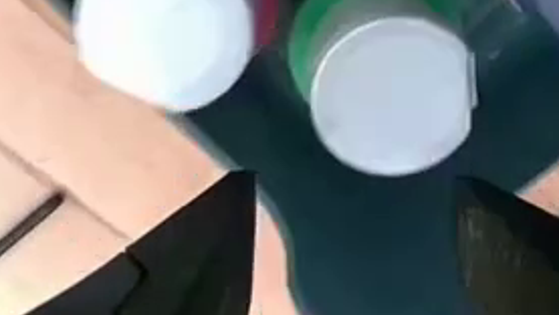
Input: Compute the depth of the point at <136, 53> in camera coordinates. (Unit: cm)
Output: Maybe 10.0 centimeters.
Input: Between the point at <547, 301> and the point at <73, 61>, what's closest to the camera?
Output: That's the point at <547, 301>.
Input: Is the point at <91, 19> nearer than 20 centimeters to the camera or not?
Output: Yes.
